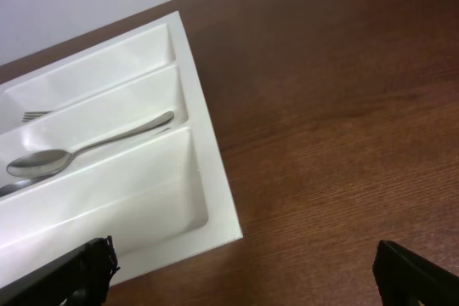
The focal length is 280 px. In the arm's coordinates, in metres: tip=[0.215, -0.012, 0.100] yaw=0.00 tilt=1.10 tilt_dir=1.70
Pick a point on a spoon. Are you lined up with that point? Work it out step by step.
Spoon: pixel (43, 162)
Going straight down, the gripper lands at: (283, 305)
Gap right in the image ~ -0.255 m
Gap up in the image ~ 0.147 m
Image right, in the arm's axes = (cos(yaw), sin(yaw)) = (cos(0.00), sin(0.00)) = (1.000, 0.000)
Image up, in the arm's axes = (-sin(yaw), cos(yaw)) = (0.000, 1.000)
Move = gap right * image right + gap up * image up = -0.255 * (1.000, 0.000) + 0.147 * (0.000, 1.000) = (-0.255, 0.147) m
Target = tip + move = (0.215, -0.012) + (-0.255, 0.147) = (-0.040, 0.135) m
Length of the move = sqrt((-0.255)**2 + 0.147**2) = 0.294 m
Lined up (within 0.02 m)? 0.294 >= 0.02, so no
